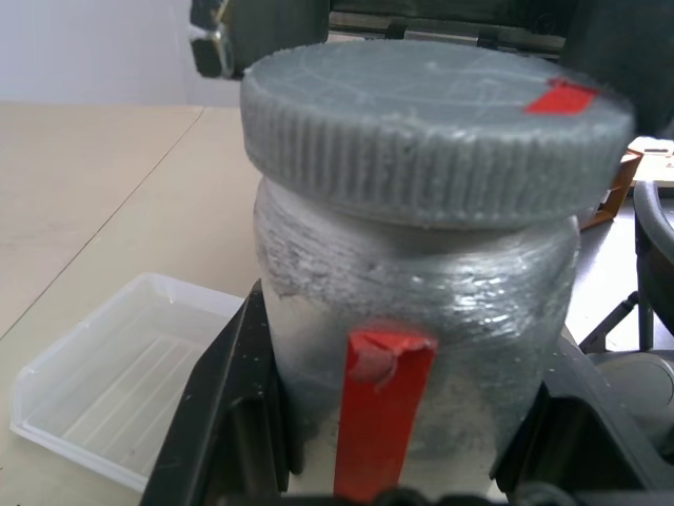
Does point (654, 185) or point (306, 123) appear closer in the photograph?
point (306, 123)

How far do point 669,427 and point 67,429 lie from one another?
422 millimetres

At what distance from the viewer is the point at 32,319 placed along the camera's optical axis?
0.29 metres

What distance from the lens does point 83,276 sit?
329 millimetres

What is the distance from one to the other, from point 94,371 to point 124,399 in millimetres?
31

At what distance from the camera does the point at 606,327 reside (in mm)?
753

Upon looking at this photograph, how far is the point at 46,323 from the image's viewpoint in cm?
28.5

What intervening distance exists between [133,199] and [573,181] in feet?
1.49

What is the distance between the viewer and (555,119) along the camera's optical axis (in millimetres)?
51

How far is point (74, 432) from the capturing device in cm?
21.8

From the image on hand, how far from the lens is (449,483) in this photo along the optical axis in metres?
0.06

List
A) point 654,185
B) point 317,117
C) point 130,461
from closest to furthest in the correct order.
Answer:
point 317,117 → point 130,461 → point 654,185

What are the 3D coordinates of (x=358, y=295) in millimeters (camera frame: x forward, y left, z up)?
(54, -3, -5)

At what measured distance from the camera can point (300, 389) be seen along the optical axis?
0.197 ft

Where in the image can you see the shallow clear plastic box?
(117, 395)

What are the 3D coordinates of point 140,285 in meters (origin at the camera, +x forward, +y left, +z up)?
(0.302, 0.144, -0.022)
